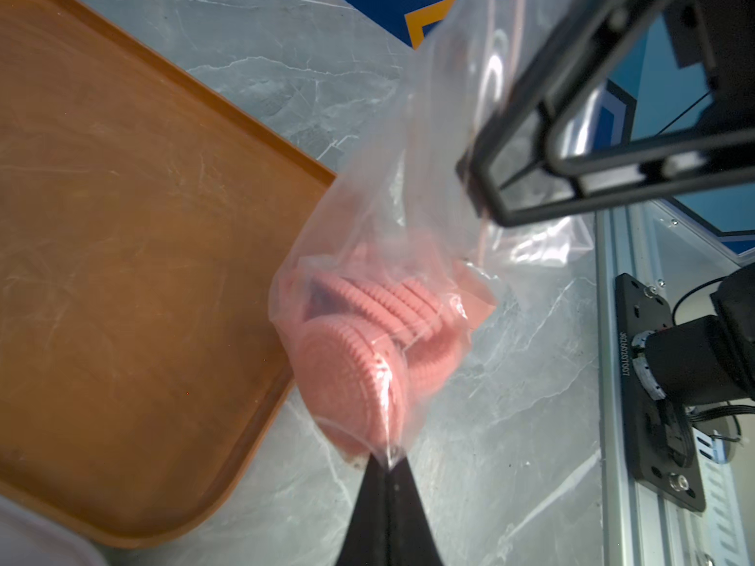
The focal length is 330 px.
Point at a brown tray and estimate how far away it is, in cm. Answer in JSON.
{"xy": [122, 204], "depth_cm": 19.1}
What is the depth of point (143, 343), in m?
0.17
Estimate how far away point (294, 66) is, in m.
0.31
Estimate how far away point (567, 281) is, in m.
0.33
